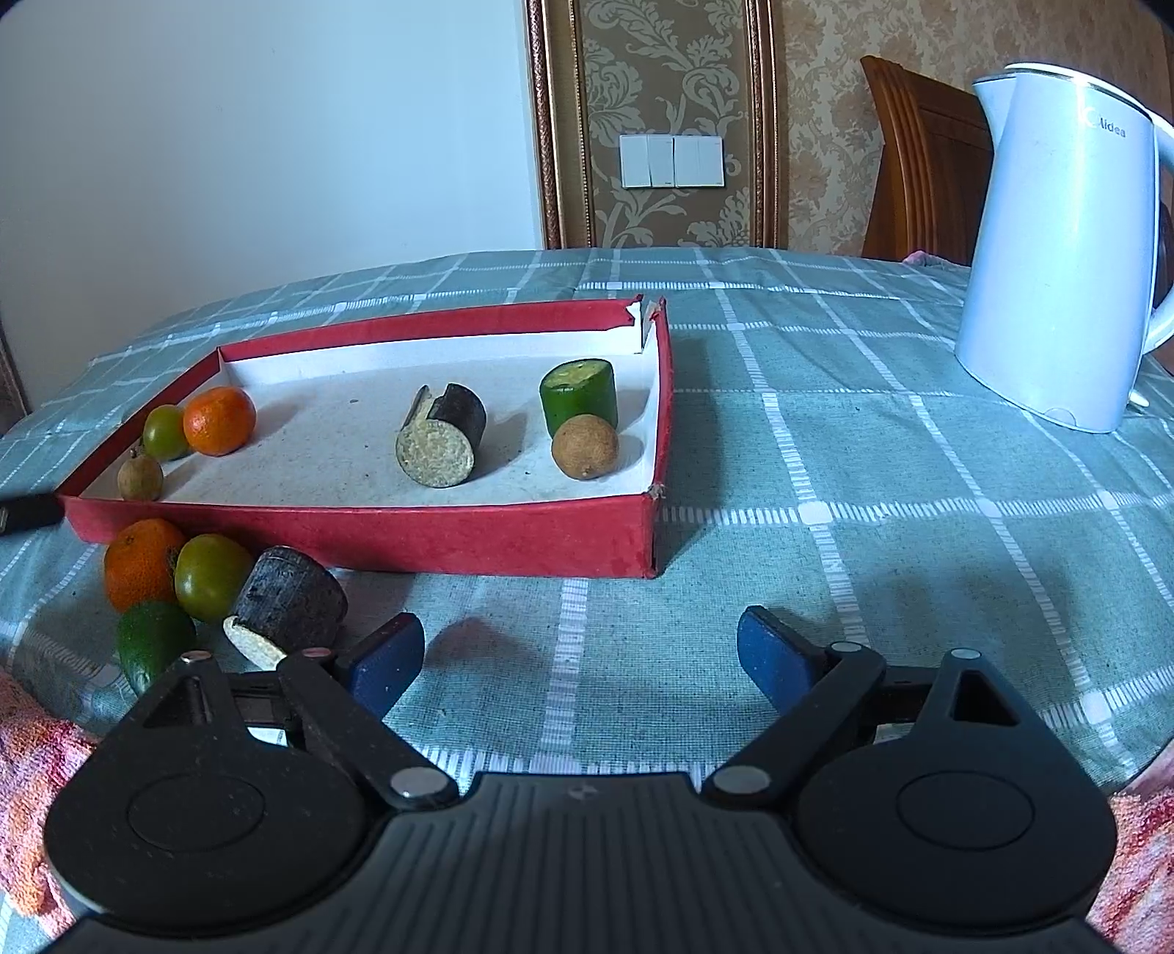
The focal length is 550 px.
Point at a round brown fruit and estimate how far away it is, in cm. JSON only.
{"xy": [585, 446], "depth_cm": 21.3}
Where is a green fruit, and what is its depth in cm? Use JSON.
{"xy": [153, 643], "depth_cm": 13.3}
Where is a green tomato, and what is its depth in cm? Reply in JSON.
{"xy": [209, 577], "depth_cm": 15.6}
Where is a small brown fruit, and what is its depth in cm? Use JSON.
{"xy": [139, 475], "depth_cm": 22.2}
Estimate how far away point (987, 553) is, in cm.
17.3
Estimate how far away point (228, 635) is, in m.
0.139
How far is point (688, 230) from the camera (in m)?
0.826
